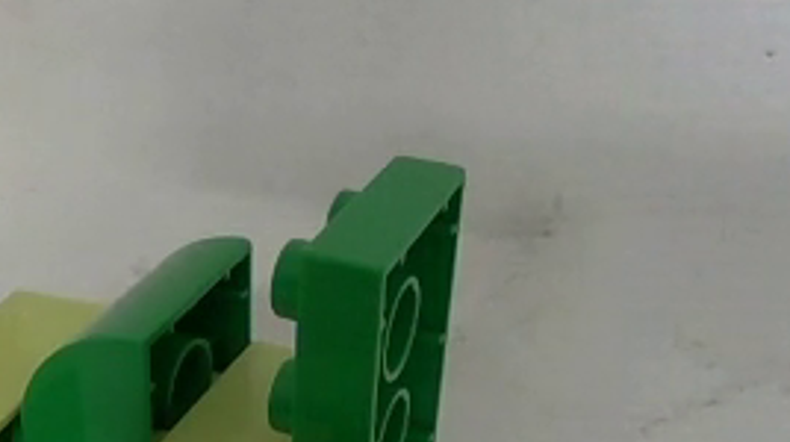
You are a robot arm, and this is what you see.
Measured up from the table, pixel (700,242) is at 0.0 cm.
